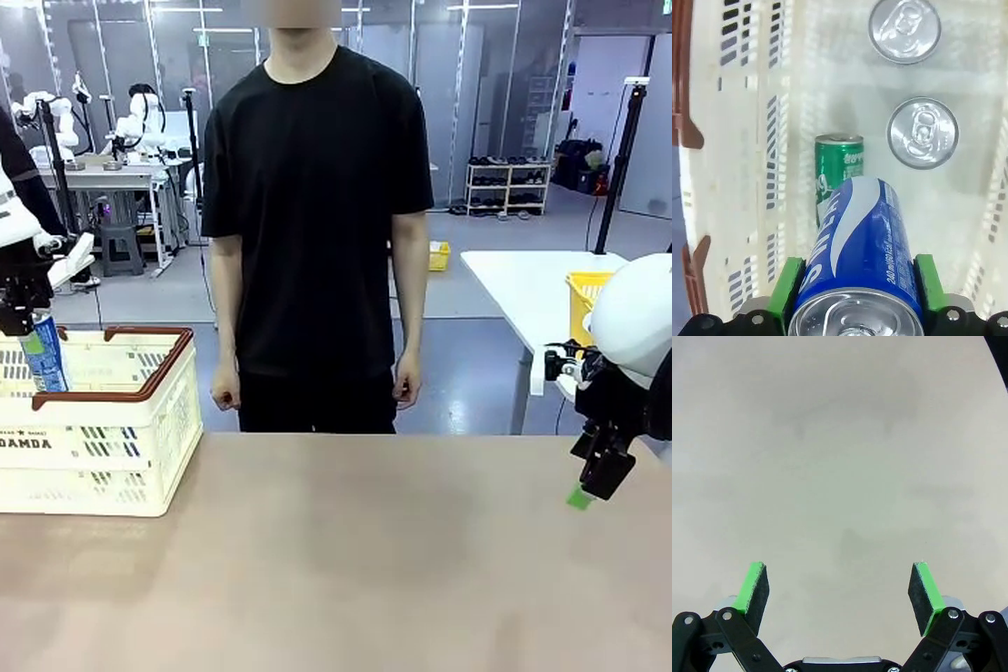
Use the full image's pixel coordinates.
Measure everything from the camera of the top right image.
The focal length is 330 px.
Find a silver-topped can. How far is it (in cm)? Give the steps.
Location: (923, 132)
Edges: (923, 97), (923, 169)
Size in pixels = 169 - 97 = 72 px
True size: about 5.0 cm
Depth = focal length * true size / size in pixels = 330 * 5.0 / 72 = 22.9 cm
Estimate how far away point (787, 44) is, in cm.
33.3
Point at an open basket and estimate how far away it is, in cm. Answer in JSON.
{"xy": [686, 92], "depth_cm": 18.0}
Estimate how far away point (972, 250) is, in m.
0.36
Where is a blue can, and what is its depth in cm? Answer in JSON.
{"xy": [857, 265], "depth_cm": 11.1}
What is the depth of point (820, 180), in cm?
34.0
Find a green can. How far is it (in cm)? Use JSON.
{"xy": [838, 167], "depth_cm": 32.5}
